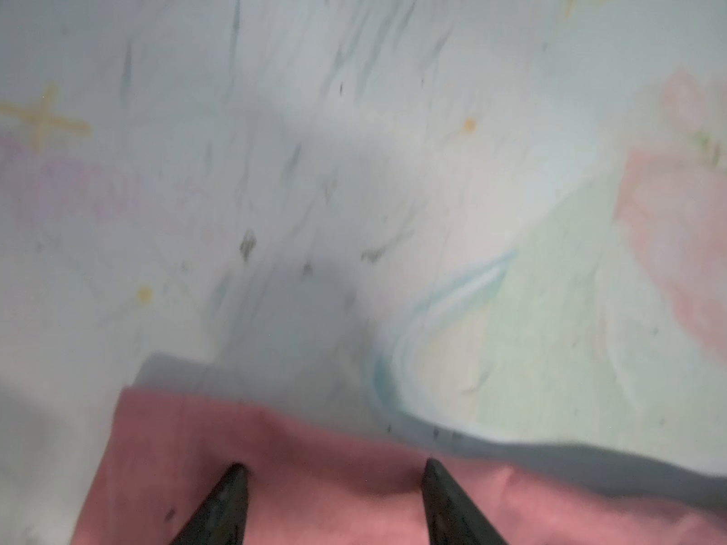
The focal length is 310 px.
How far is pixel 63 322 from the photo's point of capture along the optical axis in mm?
79

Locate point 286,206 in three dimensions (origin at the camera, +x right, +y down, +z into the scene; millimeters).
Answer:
(-26, -20, 101)

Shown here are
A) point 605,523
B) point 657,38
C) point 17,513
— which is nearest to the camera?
point 17,513

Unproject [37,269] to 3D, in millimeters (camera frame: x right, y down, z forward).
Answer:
(-93, -1, 78)

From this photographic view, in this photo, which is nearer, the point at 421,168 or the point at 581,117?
the point at 421,168

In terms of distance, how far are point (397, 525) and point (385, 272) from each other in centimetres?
8.3

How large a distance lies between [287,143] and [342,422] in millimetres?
90

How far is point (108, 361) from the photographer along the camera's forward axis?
3.23 inches

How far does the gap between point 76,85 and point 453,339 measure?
0.14m

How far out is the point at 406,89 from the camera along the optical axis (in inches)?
4.57

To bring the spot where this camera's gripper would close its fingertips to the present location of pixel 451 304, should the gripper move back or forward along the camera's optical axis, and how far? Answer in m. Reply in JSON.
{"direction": "forward", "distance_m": 0.027}

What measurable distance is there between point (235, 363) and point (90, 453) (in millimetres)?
47

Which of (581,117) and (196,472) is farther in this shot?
(581,117)

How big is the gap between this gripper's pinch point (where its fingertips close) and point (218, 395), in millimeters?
41

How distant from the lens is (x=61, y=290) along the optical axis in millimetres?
80

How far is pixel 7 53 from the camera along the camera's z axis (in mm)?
80

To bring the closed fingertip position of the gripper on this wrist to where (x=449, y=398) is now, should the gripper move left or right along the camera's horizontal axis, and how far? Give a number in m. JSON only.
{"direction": "right", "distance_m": 0.041}

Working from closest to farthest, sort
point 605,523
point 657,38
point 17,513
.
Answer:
point 17,513, point 605,523, point 657,38

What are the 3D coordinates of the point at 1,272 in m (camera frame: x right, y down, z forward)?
(-0.102, 0.000, 0.076)

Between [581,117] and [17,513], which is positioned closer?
[17,513]

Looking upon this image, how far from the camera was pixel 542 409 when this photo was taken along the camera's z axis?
12.7 centimetres

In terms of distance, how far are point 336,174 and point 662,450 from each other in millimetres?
180

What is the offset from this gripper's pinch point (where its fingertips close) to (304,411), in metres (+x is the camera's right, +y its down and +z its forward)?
(-0.010, -0.013, 0.008)

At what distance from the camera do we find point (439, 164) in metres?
0.12

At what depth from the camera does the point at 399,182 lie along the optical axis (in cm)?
11.3

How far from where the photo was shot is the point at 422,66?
0.388 ft

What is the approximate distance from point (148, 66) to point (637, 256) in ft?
0.65
